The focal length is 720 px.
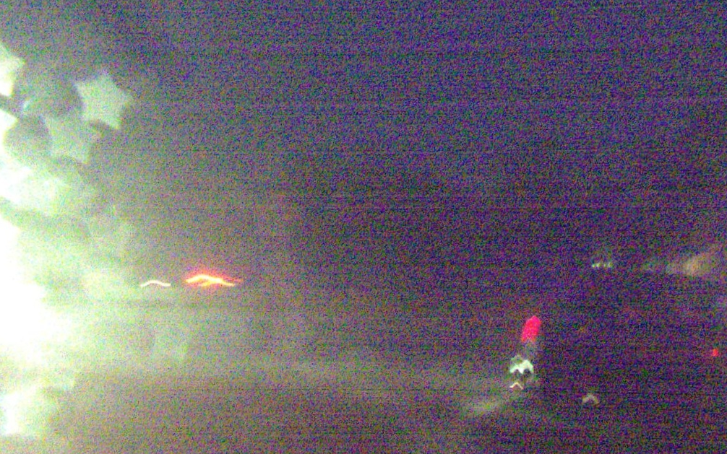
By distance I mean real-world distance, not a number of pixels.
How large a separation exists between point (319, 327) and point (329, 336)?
2.20 m

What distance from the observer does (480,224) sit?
5176cm

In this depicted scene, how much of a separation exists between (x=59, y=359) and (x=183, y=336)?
3796mm

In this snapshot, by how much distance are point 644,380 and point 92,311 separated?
70.0 feet

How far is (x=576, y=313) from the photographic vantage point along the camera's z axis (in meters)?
6.74

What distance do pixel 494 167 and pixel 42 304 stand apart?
139ft

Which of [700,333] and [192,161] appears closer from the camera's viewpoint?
[192,161]

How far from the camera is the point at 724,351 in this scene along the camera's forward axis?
6049 millimetres

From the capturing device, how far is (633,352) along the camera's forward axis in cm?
635

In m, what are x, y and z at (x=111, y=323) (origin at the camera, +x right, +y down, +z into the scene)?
(-6.62, 2.47, 18.42)

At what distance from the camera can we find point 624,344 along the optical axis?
20.8 feet

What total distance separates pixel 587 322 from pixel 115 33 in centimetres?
584

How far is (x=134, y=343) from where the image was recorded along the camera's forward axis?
13.7 meters

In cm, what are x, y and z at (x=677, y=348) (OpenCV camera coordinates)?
(256, 98, 606)

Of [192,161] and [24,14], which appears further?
[192,161]

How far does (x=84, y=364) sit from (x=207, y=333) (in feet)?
16.1

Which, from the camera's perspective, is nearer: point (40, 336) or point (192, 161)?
point (192, 161)

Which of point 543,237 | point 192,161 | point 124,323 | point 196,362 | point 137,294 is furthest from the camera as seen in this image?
point 543,237

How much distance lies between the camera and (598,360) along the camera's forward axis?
645 centimetres

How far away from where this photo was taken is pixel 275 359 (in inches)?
437

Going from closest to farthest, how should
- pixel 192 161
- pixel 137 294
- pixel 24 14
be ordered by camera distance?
1. pixel 24 14
2. pixel 192 161
3. pixel 137 294

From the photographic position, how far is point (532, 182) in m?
62.3

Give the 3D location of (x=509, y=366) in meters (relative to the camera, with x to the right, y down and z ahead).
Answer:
(1.38, 1.30, 6.96)
